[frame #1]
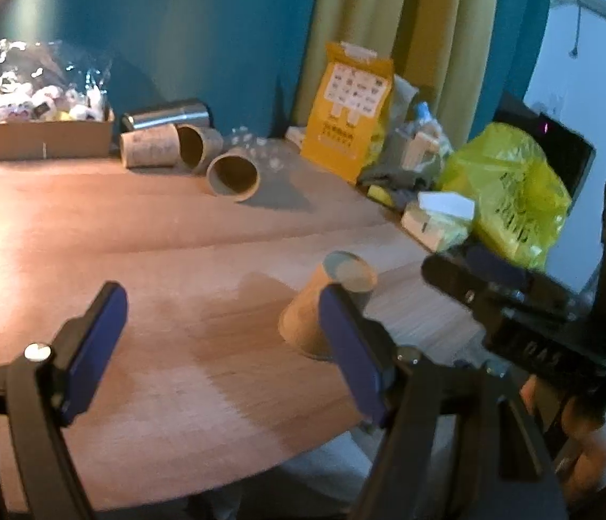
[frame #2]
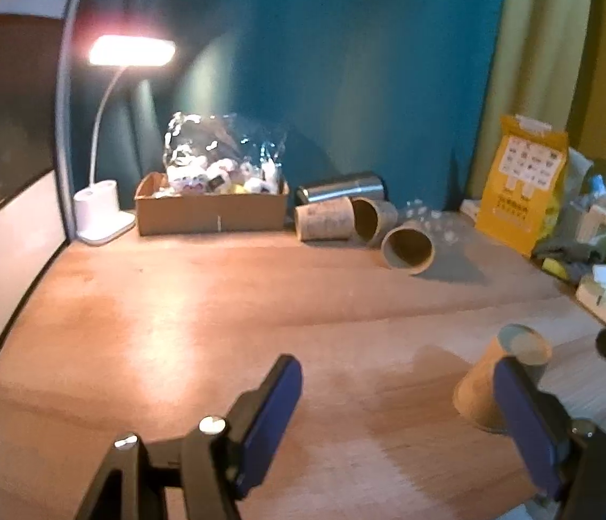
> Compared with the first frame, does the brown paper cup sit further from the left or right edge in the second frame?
left
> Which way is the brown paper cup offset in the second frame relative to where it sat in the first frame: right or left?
right
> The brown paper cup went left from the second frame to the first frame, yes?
yes
